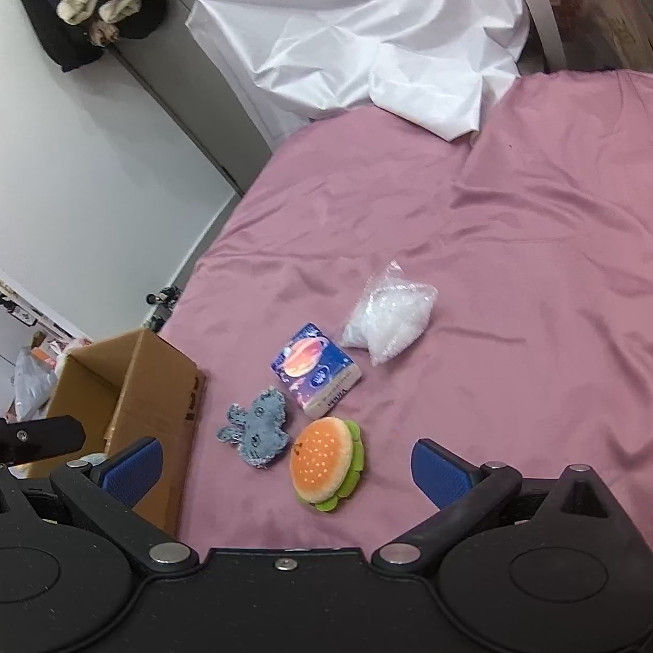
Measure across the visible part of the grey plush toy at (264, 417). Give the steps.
Physical span ≈ 6.1 cm
Edge pixels: (238, 450), (283, 395)
Apparent span = √((283 - 238)² + (450 - 395)²) = 71 px
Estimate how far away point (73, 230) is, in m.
1.22
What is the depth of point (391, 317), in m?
0.27
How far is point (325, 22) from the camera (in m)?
0.59
